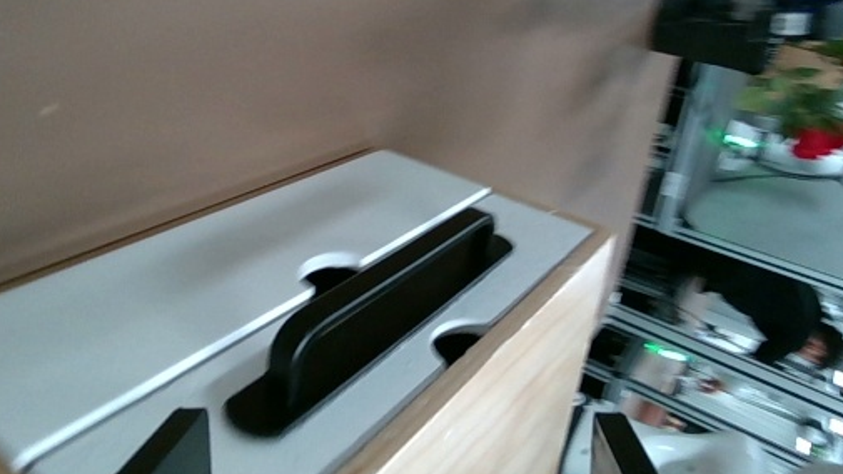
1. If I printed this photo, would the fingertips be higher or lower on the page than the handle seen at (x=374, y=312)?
Lower
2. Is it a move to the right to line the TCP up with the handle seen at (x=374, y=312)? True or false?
False
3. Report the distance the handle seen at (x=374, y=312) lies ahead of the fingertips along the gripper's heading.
12.7 centimeters
